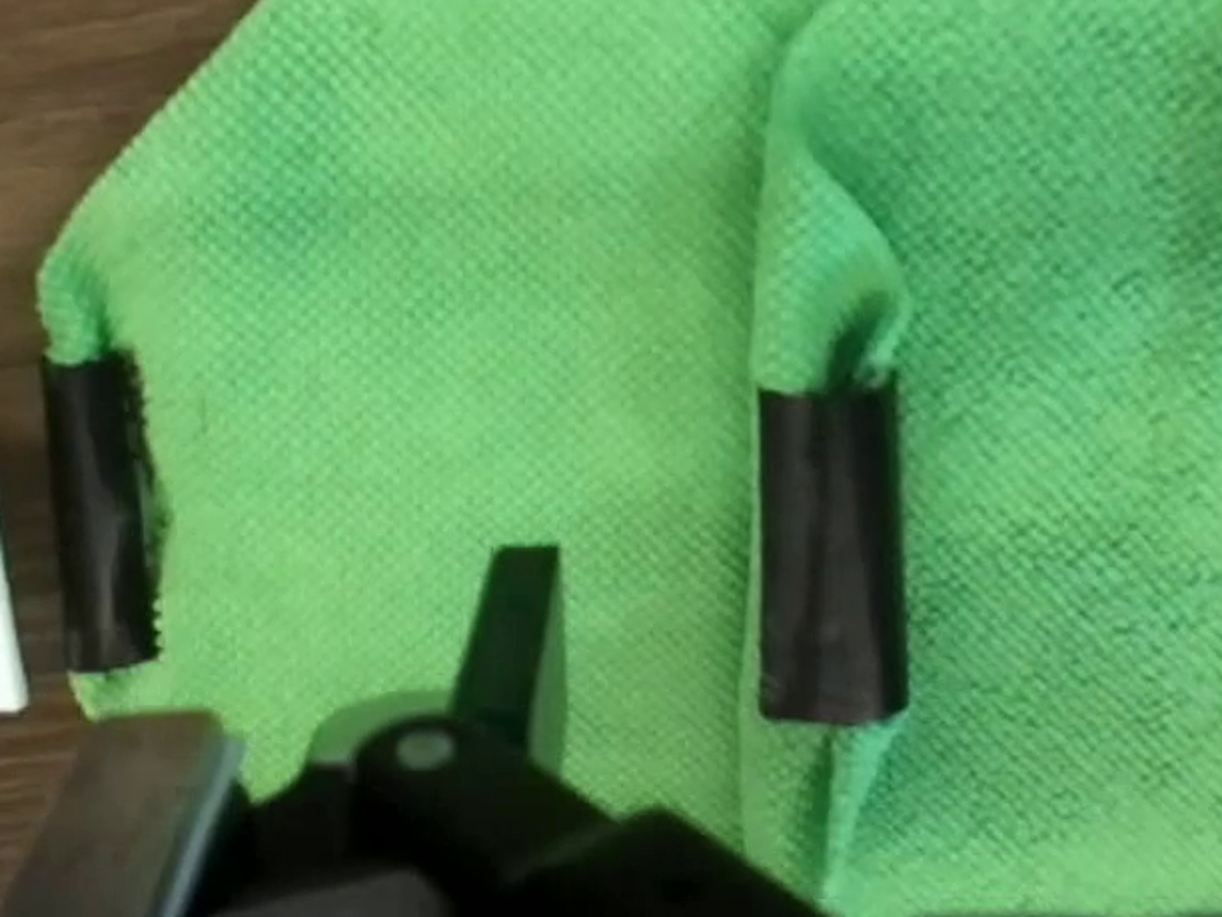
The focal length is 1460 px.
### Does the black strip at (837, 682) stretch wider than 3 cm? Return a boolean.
False

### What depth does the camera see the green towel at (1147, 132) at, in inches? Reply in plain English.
The green towel at (1147, 132) is at a depth of 7.6 in.

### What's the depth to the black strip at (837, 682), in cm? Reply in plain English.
The black strip at (837, 682) has a depth from the camera of 20.7 cm.

